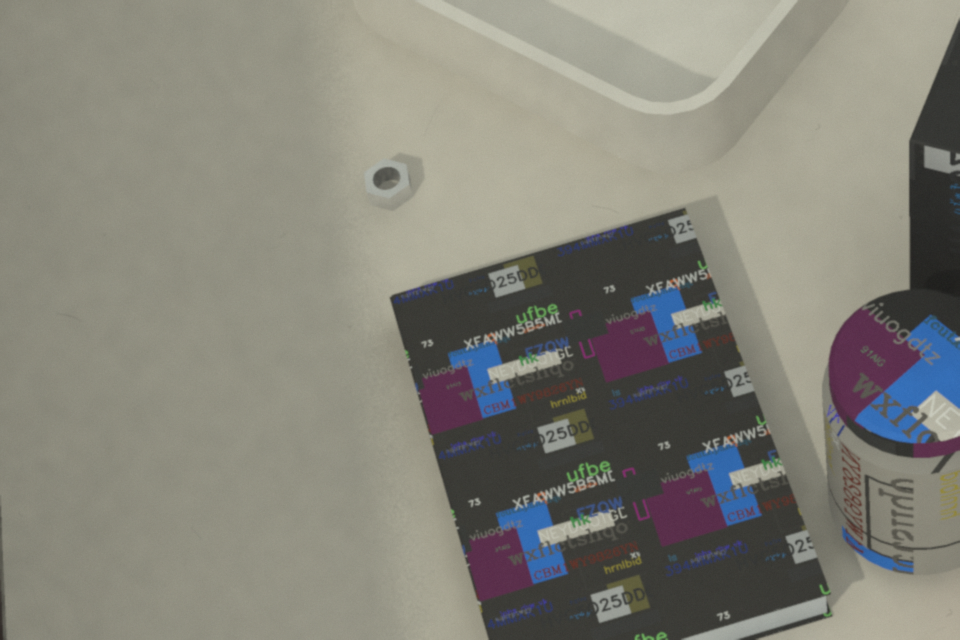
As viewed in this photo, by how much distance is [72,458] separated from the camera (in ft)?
3.618

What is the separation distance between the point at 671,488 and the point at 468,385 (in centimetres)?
9.8

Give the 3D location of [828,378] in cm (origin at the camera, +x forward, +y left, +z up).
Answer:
(96.7, -13.0, -2.2)

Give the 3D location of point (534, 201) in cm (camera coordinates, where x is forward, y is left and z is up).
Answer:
(114.0, -2.4, 5.2)

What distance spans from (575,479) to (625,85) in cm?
21.2

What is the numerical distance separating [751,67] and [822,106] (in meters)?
0.048

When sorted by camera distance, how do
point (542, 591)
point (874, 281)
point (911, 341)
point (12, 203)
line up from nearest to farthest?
1. point (911, 341)
2. point (542, 591)
3. point (874, 281)
4. point (12, 203)

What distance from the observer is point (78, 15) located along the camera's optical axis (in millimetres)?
1236

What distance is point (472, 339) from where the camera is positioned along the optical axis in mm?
1082

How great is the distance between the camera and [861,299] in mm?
1089

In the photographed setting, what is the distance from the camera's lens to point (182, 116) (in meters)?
1.194

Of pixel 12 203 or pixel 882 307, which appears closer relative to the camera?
pixel 882 307

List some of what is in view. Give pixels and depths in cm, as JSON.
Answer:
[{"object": "book", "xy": [608, 446], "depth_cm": 104.5}]

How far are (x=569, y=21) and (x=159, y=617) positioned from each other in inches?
13.26

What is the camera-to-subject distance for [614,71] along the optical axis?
1.168 m

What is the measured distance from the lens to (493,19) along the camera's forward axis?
3.918 ft

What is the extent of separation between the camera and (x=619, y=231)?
1.100m

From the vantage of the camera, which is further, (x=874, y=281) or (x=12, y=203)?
(x=12, y=203)
